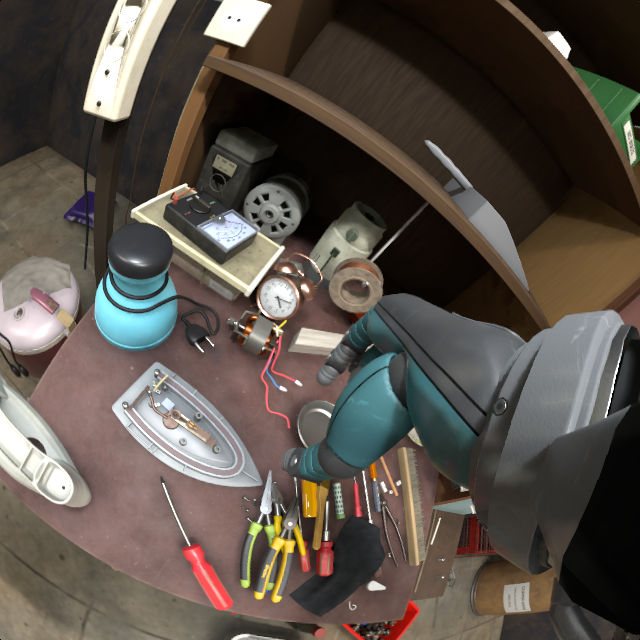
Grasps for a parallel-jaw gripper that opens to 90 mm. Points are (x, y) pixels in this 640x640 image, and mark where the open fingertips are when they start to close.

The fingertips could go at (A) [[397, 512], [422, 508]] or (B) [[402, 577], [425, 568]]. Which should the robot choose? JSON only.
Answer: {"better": "A", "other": "misses"}

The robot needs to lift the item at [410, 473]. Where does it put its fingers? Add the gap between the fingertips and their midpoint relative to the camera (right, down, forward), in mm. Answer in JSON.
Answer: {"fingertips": [[394, 501], [422, 499]], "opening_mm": 77, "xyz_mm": [158, 318, 389]}

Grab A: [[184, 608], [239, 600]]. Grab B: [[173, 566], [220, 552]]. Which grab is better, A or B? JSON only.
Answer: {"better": "B", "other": "off_balance"}

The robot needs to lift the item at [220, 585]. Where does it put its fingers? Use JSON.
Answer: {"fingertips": [[171, 551], [206, 539]]}

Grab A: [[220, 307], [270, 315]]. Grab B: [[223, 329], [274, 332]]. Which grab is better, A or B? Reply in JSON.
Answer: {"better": "B", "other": "slips"}

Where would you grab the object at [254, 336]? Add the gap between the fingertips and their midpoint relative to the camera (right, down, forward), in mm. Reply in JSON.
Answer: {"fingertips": [[227, 344], [274, 331]], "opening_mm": 87, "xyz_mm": [-103, 27, 405]}

